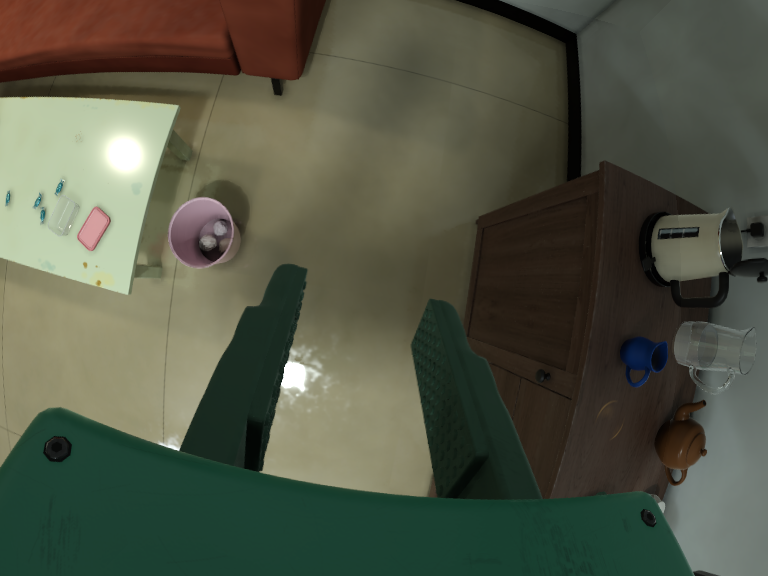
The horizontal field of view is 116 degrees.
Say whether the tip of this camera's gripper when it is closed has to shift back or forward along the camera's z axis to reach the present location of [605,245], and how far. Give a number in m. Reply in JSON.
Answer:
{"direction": "forward", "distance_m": 0.564}

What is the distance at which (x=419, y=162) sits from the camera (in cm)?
147.9

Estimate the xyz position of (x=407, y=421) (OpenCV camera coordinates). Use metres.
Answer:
(0.096, 0.548, 1.486)

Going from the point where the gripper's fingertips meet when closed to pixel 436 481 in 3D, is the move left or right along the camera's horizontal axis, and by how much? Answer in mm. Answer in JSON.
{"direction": "right", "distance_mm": 22}

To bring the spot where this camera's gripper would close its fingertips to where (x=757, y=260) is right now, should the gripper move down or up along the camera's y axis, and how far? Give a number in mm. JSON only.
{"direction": "up", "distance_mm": 51}

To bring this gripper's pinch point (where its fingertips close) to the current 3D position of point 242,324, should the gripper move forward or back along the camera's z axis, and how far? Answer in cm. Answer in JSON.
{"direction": "back", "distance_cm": 5.7}

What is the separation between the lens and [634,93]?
114.1 centimetres

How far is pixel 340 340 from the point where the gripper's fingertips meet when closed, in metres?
1.315

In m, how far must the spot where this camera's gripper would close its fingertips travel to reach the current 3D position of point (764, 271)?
0.782

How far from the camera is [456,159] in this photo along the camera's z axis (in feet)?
4.941

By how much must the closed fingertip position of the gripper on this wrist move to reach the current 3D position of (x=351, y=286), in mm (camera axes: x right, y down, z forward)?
(-116, -8, 1294)

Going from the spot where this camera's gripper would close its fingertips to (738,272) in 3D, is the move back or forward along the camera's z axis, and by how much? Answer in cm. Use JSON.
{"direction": "forward", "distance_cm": 35.2}

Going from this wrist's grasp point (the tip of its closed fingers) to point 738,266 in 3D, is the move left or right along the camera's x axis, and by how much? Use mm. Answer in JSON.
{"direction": "right", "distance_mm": 661}

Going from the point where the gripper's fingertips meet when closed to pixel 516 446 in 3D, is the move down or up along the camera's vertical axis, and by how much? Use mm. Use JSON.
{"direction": "down", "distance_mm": 33}

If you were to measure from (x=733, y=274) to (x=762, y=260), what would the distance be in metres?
0.099

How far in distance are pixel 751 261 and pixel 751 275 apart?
0.074 meters

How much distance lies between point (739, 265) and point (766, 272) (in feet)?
0.247

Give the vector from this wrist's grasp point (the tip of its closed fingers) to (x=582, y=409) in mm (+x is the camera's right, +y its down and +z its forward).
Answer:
(434, 258, 561)

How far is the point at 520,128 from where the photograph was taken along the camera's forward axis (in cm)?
155.9

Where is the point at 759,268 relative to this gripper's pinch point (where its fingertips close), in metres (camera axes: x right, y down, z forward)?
(0.693, -0.038, 0.300)
